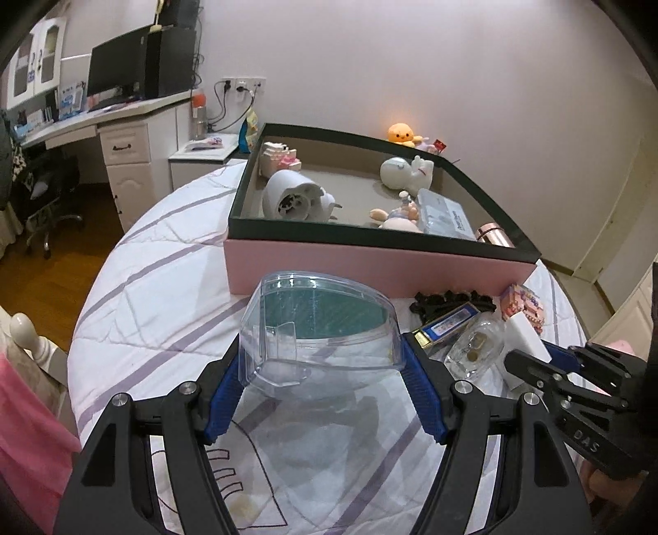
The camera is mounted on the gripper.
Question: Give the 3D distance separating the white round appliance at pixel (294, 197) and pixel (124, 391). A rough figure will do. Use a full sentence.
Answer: Measured point to point, the white round appliance at pixel (294, 197) and pixel (124, 391) are 0.18 metres apart.

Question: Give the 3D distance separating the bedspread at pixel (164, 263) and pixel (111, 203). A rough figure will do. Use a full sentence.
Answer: Measured point to point, the bedspread at pixel (164, 263) and pixel (111, 203) are 1.87 metres apart.

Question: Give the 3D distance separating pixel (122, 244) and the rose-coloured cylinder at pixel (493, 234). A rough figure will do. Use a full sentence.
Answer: Measured point to point, pixel (122, 244) and the rose-coloured cylinder at pixel (493, 234) are 0.36 metres apart.

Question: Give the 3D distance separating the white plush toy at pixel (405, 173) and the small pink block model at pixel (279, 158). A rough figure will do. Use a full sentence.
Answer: Measured point to point, the white plush toy at pixel (405, 173) and the small pink block model at pixel (279, 158) are 0.17 metres apart.

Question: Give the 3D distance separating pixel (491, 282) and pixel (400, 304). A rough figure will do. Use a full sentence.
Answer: Measured point to point, pixel (491, 282) and pixel (400, 304) are 0.10 metres apart.

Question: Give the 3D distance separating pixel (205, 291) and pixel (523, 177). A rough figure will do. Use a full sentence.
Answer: Measured point to point, pixel (205, 291) and pixel (523, 177) are 2.02 metres apart.

